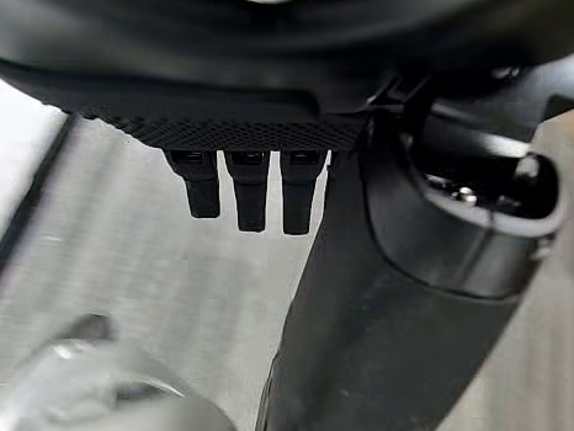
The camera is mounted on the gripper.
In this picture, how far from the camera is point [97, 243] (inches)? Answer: About 22.1 inches from the camera.
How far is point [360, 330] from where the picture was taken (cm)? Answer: About 6.6 centimetres.
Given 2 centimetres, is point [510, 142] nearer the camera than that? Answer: No.
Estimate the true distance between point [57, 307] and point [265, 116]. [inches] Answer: 22.9 inches
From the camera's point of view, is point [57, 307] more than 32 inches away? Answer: No.
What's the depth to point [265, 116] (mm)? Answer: Depth: 64 millimetres.
